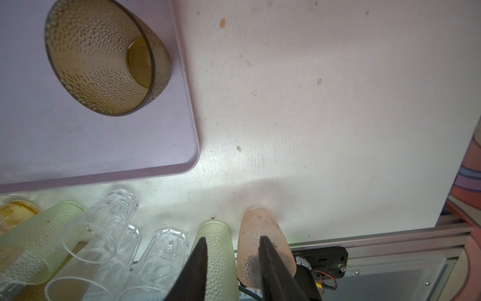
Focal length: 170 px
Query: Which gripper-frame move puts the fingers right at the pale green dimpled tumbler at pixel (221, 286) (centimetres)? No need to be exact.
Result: In gripper coordinates, the offset from the fingertips to the pale green dimpled tumbler at pixel (221, 286) is 1 cm to the left, 13 cm down and 4 cm forward.
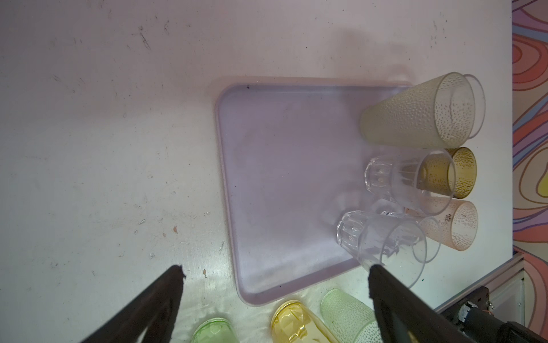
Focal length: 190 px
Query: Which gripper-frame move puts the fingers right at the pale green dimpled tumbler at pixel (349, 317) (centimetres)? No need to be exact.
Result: In gripper coordinates, the offset from the fingertips to the pale green dimpled tumbler at pixel (349, 317) is 10 cm to the right, 20 cm down and 9 cm forward.
